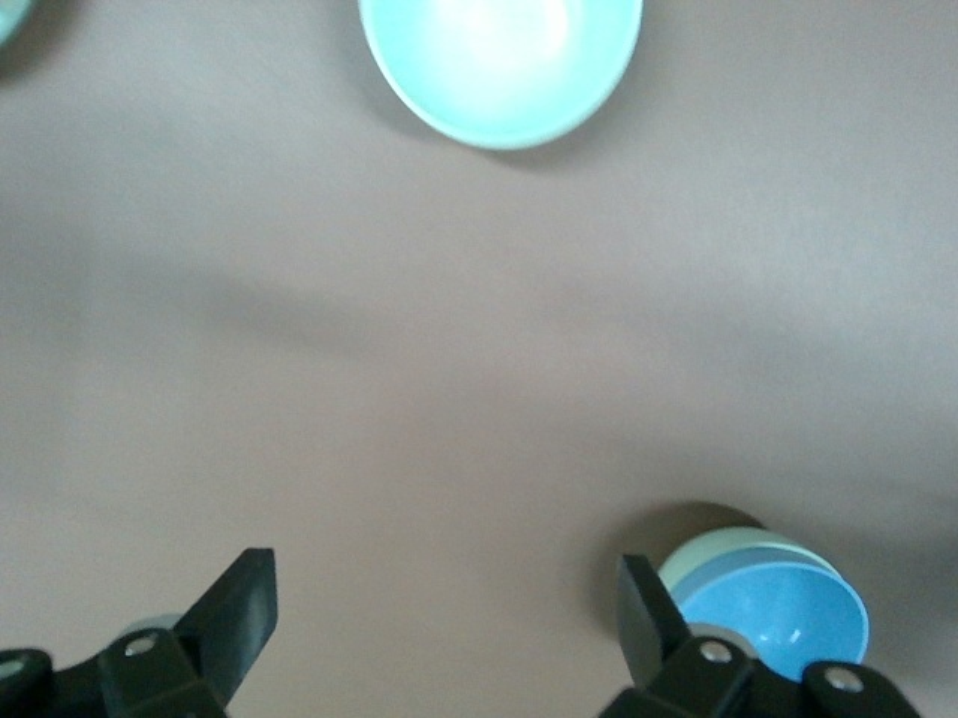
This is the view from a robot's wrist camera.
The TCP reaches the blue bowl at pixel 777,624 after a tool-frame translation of 22.0 cm to the right, 14.4 cm down and 23.6 cm forward.
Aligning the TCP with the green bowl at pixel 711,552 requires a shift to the right.
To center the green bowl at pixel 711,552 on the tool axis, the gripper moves 15.6 cm to the right and 7.5 cm down.
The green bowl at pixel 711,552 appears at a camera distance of 36.9 cm.
